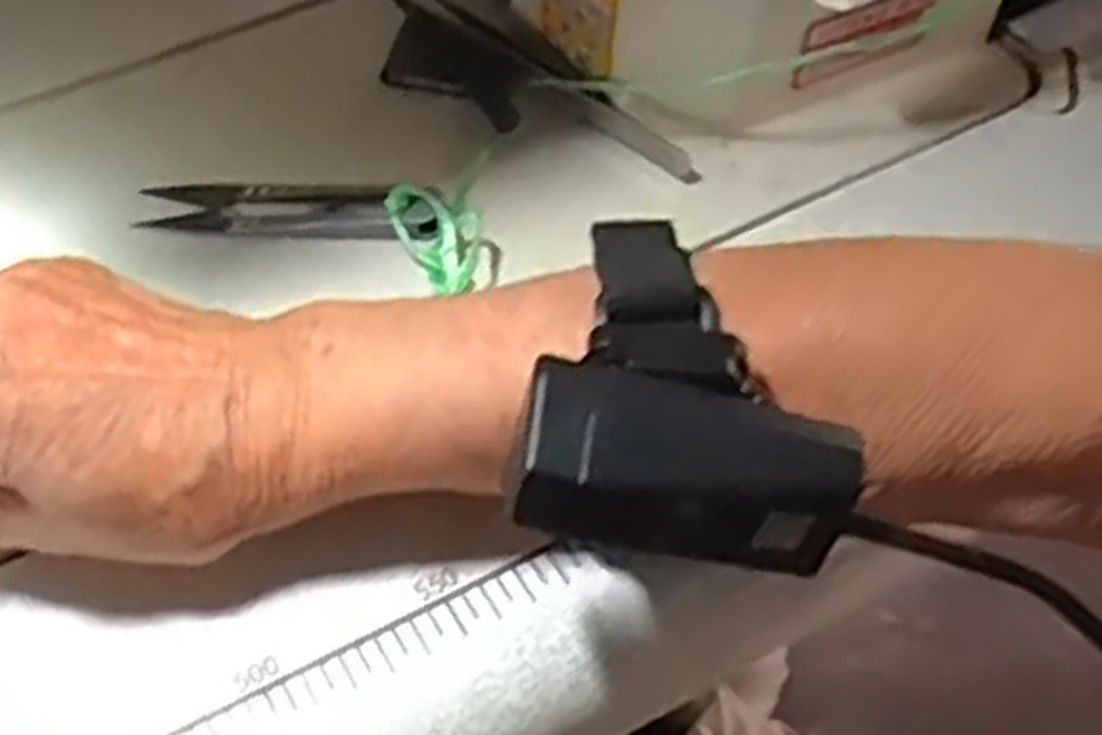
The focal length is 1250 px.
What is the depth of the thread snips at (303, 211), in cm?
40.0
